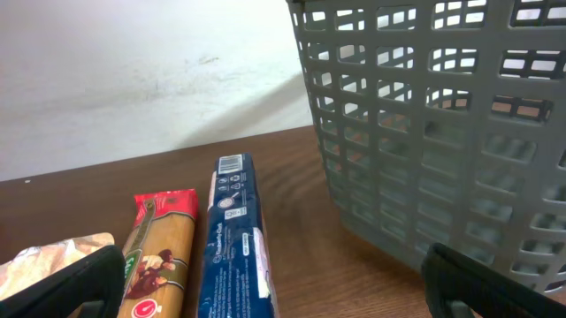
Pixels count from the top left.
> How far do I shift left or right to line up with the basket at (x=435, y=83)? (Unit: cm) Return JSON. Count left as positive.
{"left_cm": -8.7}
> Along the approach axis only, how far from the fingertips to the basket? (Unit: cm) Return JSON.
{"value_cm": 9.5}
